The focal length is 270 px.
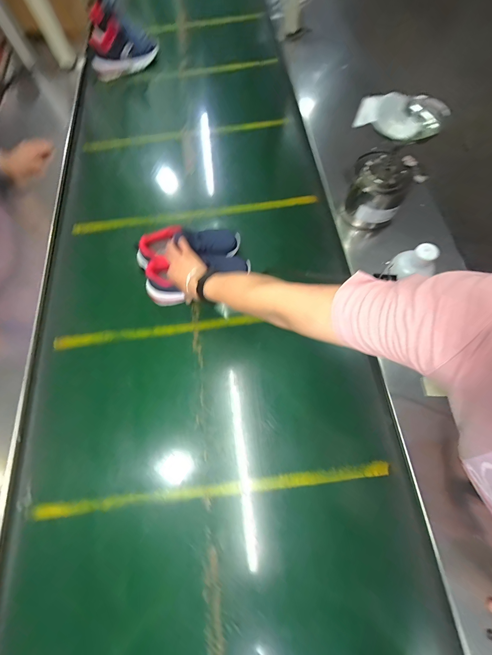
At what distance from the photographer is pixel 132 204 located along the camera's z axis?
1106 mm

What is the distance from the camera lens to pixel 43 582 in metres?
0.494

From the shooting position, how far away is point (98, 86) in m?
1.116

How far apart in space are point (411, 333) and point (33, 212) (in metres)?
1.247

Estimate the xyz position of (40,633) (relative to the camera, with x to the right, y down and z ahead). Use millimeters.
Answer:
(-354, 529, 467)

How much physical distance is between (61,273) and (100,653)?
0.805m

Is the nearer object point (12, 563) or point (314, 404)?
point (12, 563)

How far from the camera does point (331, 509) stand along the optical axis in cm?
70.9

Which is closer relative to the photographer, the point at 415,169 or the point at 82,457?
the point at 82,457

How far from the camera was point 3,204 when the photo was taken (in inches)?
35.48

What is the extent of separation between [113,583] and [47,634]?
12.2cm

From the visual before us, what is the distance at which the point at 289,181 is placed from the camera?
109.9 cm

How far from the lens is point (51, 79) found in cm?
115.5

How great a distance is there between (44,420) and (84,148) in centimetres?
92.9

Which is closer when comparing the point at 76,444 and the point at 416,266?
the point at 416,266

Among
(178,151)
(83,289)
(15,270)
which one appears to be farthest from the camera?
(178,151)

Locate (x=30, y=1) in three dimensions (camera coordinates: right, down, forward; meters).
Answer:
(-0.733, -1.108, 0.920)

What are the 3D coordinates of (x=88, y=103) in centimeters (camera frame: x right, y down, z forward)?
(-65.7, -93.9, 113.2)

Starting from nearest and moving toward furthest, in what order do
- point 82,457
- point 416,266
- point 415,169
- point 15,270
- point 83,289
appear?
point 416,266, point 82,457, point 415,169, point 83,289, point 15,270

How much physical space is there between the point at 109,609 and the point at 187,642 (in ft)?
0.489

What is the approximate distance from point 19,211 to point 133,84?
718mm

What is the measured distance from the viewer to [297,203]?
0.780 m

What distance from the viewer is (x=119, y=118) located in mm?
1203
